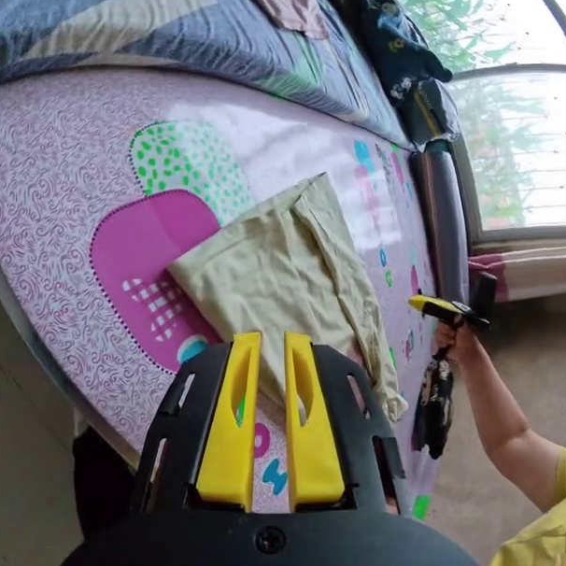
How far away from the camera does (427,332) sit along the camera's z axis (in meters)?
1.19

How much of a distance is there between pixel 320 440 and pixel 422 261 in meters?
1.37

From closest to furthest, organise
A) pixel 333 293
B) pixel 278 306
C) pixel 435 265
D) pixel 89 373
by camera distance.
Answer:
pixel 89 373, pixel 278 306, pixel 333 293, pixel 435 265

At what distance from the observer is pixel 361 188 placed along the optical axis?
0.66 m

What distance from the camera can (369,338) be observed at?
531 millimetres

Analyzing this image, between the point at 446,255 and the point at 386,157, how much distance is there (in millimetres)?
829

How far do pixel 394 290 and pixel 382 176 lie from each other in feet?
1.29

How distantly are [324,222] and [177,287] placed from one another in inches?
11.48

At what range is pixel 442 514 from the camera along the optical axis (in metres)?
0.79

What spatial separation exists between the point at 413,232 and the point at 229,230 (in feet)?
3.54

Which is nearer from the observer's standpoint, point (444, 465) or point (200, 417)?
point (200, 417)

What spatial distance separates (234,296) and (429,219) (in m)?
1.54

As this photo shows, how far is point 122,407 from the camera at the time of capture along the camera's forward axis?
0.540ft

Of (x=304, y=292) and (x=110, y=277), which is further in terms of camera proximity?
(x=304, y=292)

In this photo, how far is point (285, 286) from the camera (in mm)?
336

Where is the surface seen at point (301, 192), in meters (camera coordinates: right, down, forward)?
(0.029, -0.144, 0.411)

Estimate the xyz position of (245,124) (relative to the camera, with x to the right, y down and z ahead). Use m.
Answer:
(-0.050, -0.219, 0.332)

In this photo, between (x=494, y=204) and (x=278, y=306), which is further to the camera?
(x=494, y=204)

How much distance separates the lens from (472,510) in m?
0.73

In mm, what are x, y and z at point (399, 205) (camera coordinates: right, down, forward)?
(450, -317, 973)

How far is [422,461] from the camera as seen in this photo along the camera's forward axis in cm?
102.4

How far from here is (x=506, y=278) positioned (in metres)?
1.49

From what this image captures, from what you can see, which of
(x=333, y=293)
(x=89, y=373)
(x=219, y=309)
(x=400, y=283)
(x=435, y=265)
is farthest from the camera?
(x=435, y=265)
